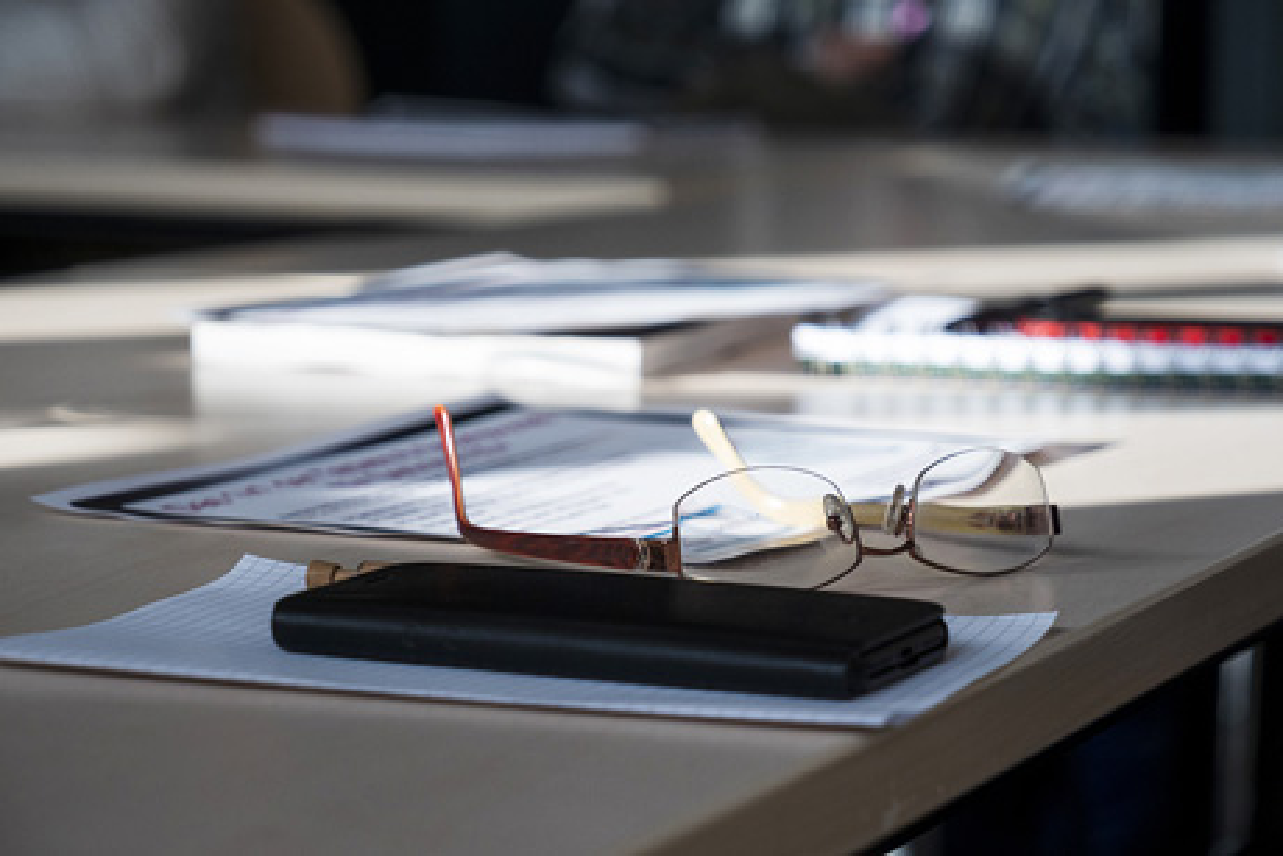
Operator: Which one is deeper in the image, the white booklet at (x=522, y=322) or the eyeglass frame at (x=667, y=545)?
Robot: the white booklet
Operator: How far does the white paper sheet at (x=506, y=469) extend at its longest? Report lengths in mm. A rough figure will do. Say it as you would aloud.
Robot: two hundred seventy-six millimetres
